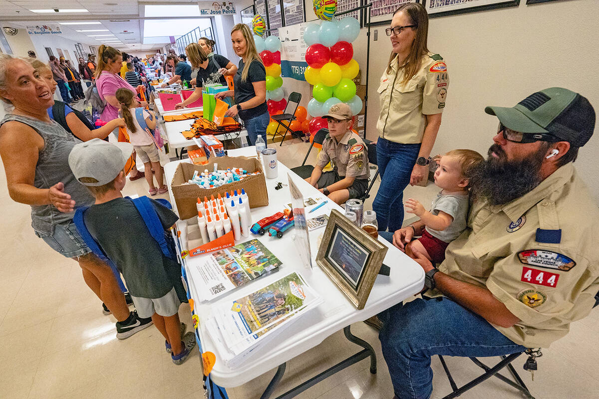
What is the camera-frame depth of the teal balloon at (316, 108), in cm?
417.2
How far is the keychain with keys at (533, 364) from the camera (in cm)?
108.2
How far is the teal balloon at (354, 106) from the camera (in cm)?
397.5
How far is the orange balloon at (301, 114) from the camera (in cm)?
548.4
